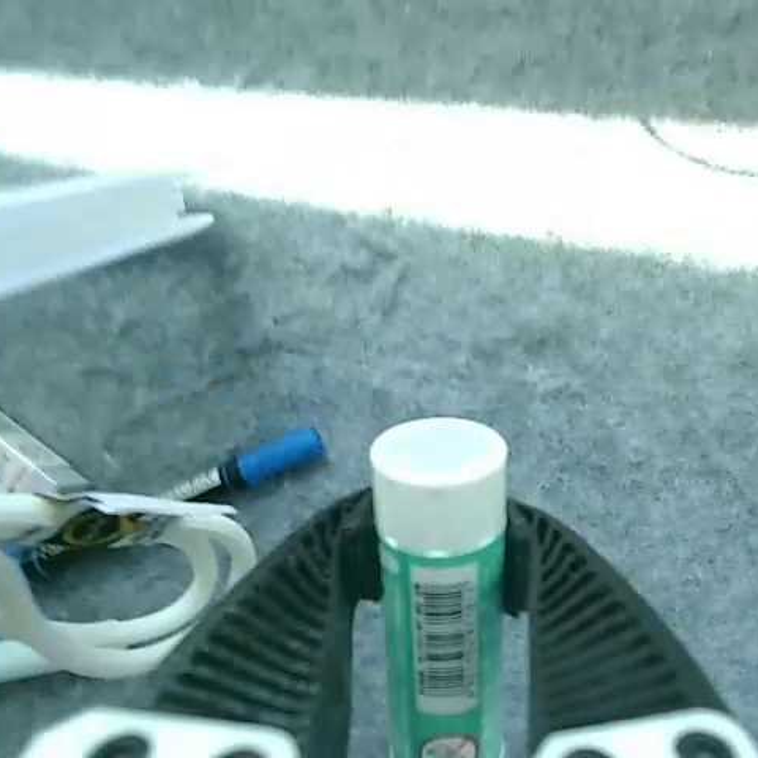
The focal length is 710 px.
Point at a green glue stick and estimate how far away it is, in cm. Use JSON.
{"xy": [438, 466], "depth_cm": 10.7}
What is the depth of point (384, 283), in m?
0.233
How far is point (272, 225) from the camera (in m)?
0.238
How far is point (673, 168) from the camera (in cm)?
23.0
